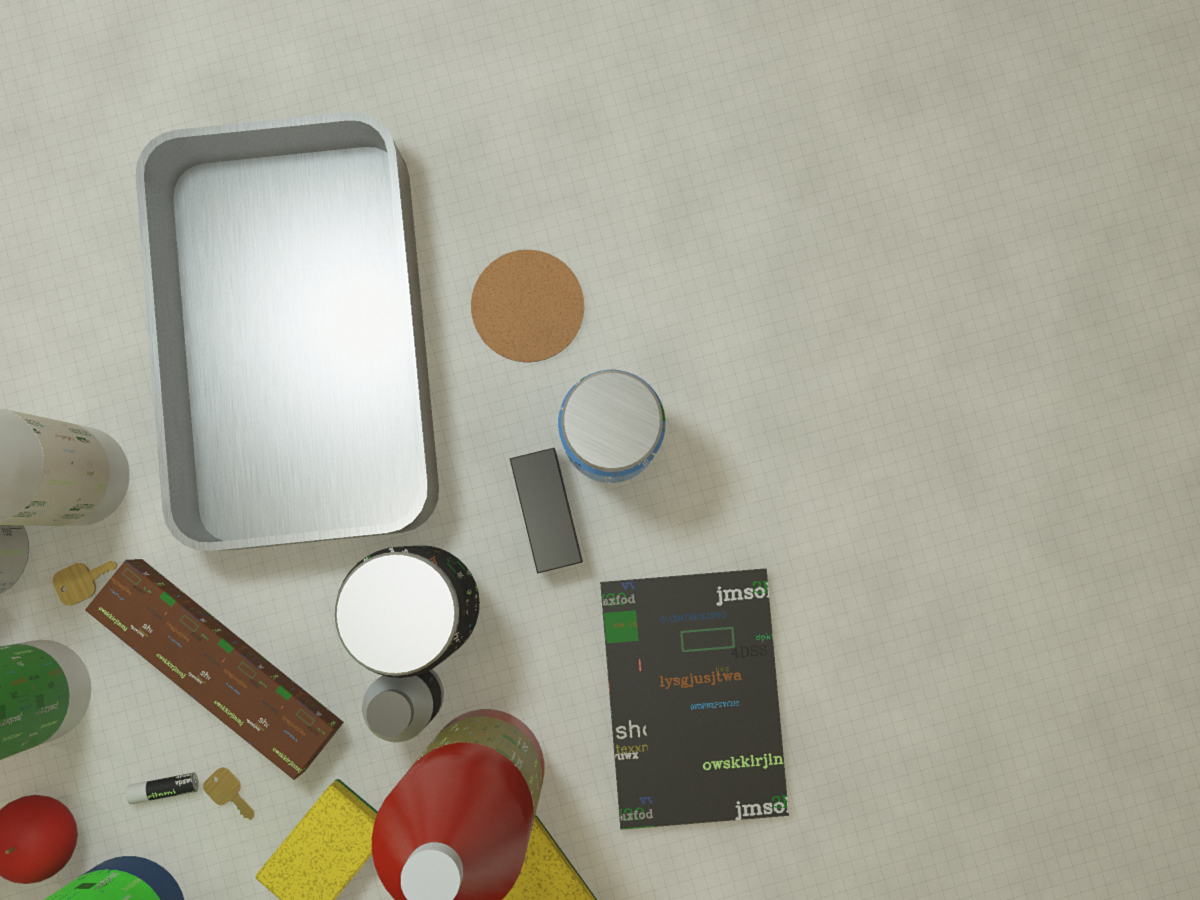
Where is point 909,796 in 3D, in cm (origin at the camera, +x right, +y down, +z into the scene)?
(23.1, 25.9, 95.7)

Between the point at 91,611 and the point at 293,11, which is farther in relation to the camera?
the point at 293,11

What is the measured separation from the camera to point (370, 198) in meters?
0.984

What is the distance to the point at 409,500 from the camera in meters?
0.969

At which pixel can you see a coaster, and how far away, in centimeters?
(527, 305), 97.8 centimeters

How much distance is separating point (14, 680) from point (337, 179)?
428 millimetres

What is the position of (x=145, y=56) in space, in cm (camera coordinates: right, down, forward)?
(-35.3, -30.6, 99.5)

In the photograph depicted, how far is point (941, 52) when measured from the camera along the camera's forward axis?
99.5 cm

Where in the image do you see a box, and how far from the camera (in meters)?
[214,666], 0.929 meters

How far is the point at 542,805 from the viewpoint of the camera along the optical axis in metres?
0.957

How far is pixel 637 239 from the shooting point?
985mm

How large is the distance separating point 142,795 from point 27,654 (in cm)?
13.6

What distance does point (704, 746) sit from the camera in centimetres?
95.1

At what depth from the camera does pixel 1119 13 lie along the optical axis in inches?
39.23

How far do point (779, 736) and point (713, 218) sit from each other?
15.55 inches

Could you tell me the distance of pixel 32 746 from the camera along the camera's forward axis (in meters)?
0.902

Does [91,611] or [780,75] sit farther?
[780,75]

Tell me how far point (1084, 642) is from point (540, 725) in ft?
1.358
